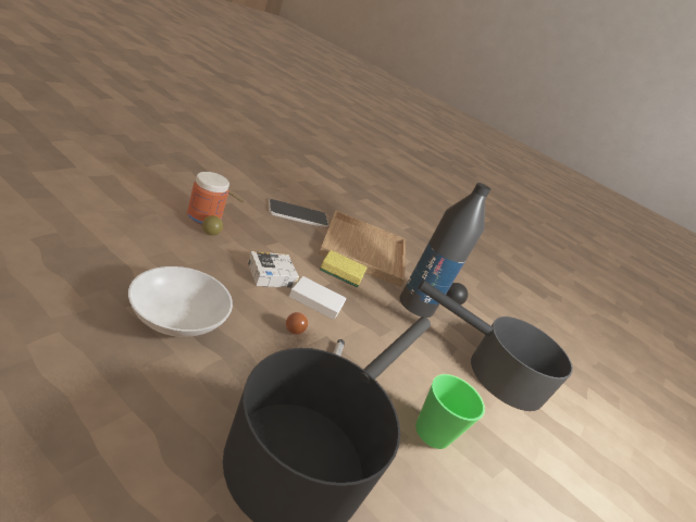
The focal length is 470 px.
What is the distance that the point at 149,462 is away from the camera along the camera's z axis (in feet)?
1.807

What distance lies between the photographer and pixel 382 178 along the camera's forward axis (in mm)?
1732

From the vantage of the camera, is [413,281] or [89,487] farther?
[413,281]

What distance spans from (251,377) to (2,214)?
581 millimetres

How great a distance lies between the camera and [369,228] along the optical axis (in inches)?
51.12

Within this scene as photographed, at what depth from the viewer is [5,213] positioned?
816mm

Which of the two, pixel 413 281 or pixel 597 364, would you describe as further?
pixel 597 364

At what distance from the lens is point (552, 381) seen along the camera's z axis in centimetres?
85.5

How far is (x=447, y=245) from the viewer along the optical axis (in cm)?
95.2

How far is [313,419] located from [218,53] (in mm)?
2263

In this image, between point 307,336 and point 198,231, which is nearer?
point 307,336

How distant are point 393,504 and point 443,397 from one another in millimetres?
200

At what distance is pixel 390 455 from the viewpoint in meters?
0.560

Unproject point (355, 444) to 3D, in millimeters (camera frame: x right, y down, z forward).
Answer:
(10, 264, 672)

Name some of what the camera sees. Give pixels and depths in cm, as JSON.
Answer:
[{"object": "box", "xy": [318, 297], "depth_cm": 91.8}, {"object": "cup", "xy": [440, 420], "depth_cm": 69.8}, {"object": "ball", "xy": [212, 225], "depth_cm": 97.1}]

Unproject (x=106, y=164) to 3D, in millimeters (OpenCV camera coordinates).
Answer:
(-560, -223, 1079)

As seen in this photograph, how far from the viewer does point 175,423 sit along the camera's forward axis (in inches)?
23.81

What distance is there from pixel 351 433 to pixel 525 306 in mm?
787
